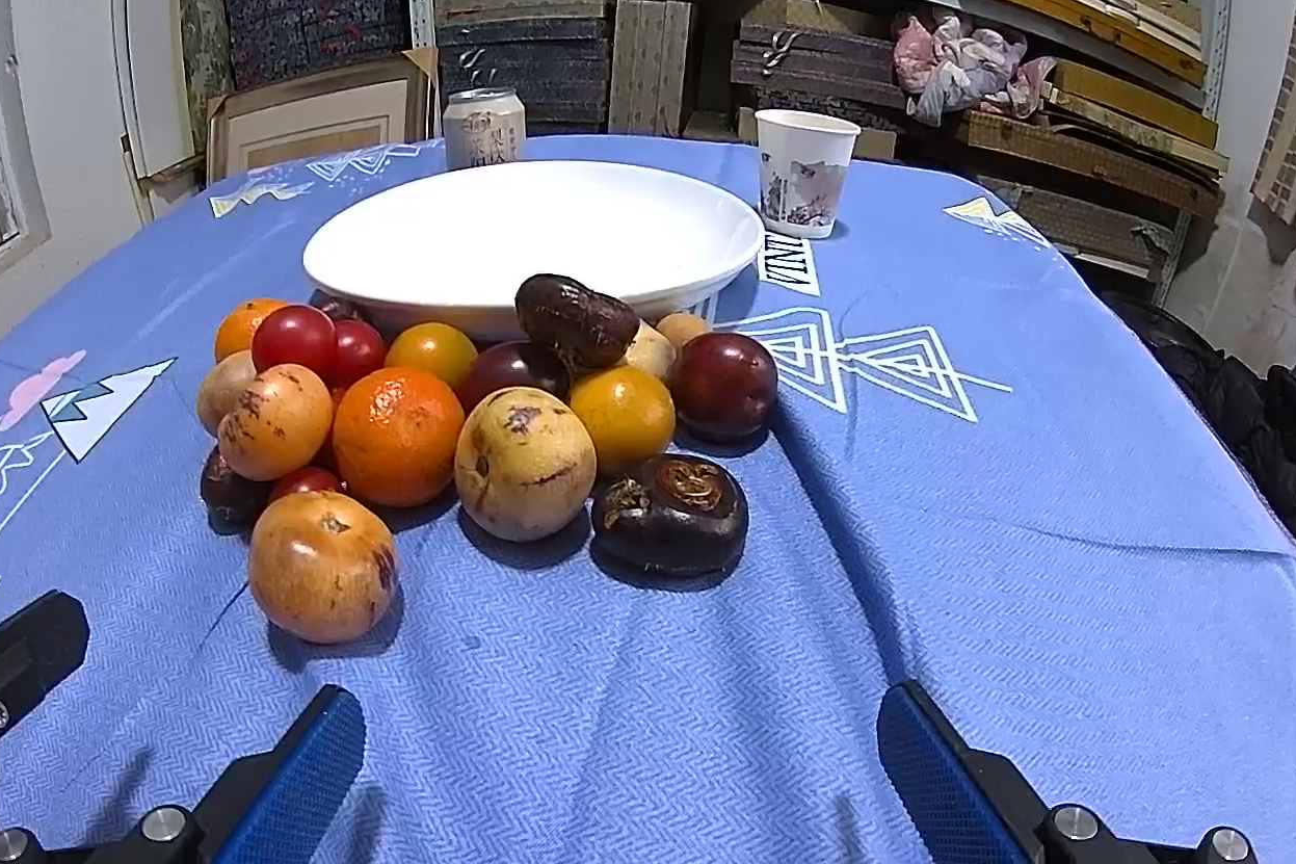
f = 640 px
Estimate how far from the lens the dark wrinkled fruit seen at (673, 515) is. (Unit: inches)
The depth is 7.1 in.
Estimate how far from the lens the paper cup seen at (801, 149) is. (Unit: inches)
The depth is 14.1 in.
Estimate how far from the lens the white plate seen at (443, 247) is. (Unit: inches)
The depth is 14.2 in.
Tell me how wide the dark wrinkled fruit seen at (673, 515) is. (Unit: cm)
I'd put it at 4.4 cm.
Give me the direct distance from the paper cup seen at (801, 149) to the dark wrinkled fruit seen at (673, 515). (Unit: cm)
Straight line: 31.3 cm.
